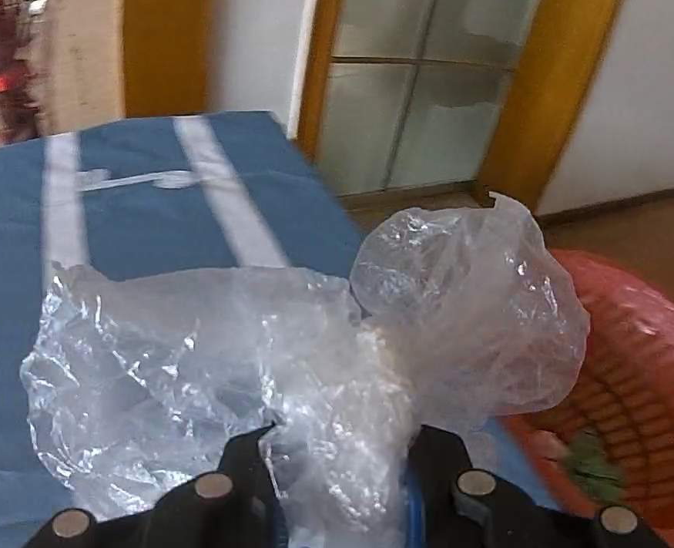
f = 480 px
Q: is the spot at pixel (x=405, y=135) more distant from the lens than the basket located at (x=648, y=386)
True or false?
A: True
Q: Hey, which is nearer the camera, the spot at pixel (x=94, y=124) or the spot at pixel (x=600, y=77)?
A: spot at pixel (x=94, y=124)
Q: depth of the spot at pixel (x=18, y=220)
I need it in centimetres.
A: 30.4
